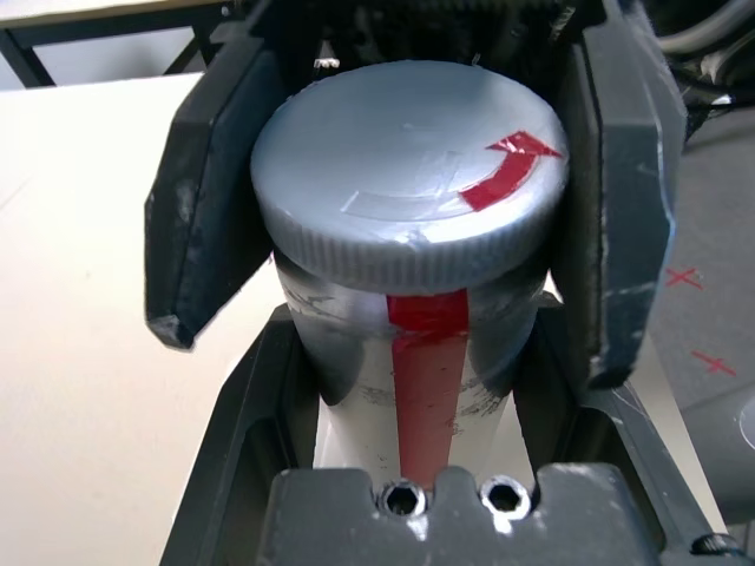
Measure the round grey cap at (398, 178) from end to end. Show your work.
Real size ≈ 4.8 cm
Opposite edges: (253, 178), (566, 178)
Apparent size = 566 - 253 = 313 px
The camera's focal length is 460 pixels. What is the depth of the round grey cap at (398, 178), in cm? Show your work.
Depth = focal length * real size / apparent size = 460 * 4.8 / 313 = 7.1 cm
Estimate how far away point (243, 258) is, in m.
0.09
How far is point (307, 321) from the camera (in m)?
0.09
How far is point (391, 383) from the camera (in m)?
0.09
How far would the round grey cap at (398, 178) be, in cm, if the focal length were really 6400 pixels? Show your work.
Depth = focal length * real size / apparent size = 6400 * 4.8 / 313 = 98.1 cm
